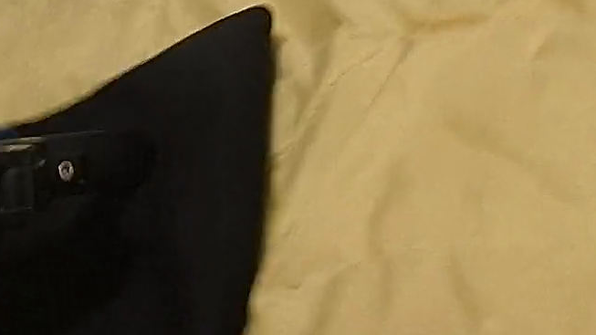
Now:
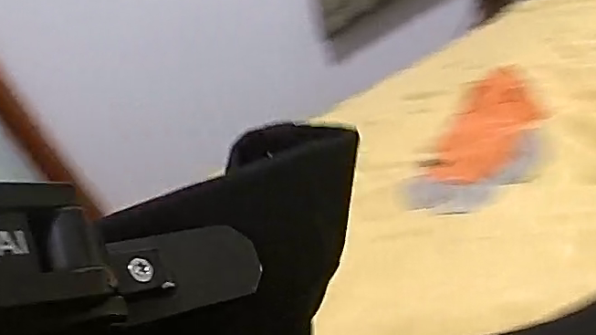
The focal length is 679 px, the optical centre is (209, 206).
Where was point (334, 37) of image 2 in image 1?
out of view
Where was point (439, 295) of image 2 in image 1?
[49, 64]
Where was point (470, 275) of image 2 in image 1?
[75, 43]
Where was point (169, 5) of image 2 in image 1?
out of view
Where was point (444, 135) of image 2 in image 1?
out of view
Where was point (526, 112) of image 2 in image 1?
out of view
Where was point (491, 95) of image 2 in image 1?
out of view
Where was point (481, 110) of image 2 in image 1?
out of view
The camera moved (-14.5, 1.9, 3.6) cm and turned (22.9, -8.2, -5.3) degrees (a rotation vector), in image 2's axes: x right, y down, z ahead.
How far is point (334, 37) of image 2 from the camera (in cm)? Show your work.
Same point in image 1: out of view, so can't triangulate
Depth by eye ~ 135.5 cm
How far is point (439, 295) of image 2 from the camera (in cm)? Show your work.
Same point in image 1: (49, 64)
Lens distortion: too large to triangulate
Depth by eye ~ 31.8 cm
